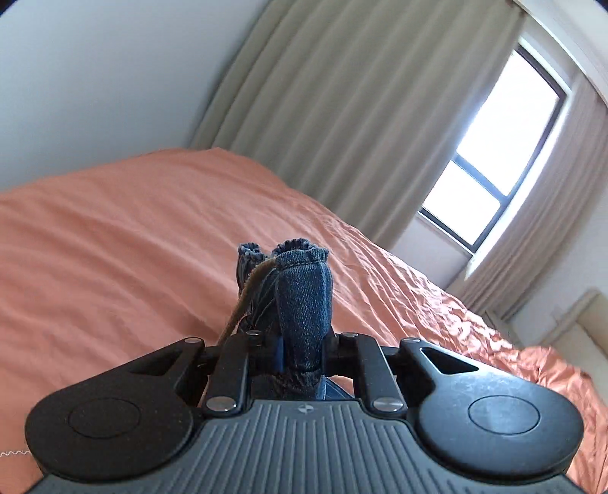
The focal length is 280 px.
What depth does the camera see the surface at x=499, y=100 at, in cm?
Approximately 144.1 centimeters.
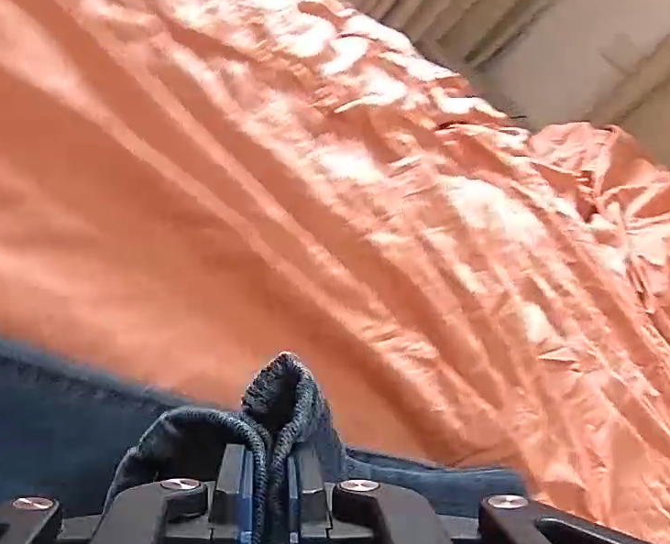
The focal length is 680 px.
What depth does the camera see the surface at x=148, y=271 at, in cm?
Approximately 32.5 centimeters.
